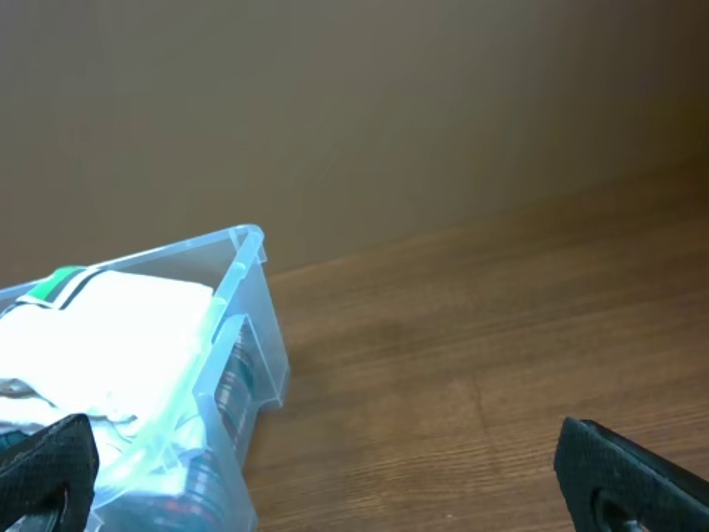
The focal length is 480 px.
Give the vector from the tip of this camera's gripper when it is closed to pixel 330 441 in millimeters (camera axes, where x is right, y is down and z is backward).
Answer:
(-15, 94, -256)

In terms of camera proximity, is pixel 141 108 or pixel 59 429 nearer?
pixel 59 429

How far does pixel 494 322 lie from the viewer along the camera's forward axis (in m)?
0.423

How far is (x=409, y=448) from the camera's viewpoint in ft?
1.071

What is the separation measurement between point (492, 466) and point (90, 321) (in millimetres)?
273

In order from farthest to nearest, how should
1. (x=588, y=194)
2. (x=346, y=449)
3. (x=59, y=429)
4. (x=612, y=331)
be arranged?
(x=588, y=194), (x=612, y=331), (x=346, y=449), (x=59, y=429)

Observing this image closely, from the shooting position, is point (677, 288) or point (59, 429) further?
point (677, 288)

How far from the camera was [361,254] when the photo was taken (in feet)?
2.040

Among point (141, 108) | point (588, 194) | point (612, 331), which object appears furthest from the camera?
point (588, 194)

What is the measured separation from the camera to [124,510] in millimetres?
210

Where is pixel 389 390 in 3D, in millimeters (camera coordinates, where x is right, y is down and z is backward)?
(27, 99, -383)

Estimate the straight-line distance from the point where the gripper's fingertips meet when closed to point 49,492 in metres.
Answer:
0.050

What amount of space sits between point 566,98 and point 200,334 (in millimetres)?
503

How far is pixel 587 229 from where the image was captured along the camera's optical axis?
52.3cm

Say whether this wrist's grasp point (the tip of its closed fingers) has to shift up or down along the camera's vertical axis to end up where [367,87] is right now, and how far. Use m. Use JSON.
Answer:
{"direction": "up", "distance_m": 0.237}

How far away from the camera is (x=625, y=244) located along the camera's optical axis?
476 mm

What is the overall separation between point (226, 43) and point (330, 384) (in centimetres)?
37.7

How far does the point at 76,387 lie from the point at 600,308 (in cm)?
38.7

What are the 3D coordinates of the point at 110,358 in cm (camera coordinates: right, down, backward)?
(-14.7, 5.6, -28.3)

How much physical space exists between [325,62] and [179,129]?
0.611ft

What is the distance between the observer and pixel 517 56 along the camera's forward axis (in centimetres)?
54.1

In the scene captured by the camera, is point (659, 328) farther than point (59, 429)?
Yes

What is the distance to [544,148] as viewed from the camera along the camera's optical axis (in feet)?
1.940

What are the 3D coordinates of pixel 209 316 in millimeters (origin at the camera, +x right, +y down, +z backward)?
(-91, 32, -297)

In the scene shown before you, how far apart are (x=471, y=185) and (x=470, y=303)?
0.670 feet

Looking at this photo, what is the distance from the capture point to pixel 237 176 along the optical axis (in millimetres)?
582

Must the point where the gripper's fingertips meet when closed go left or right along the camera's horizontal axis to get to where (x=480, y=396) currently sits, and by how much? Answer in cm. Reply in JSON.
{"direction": "right", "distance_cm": 9.5}
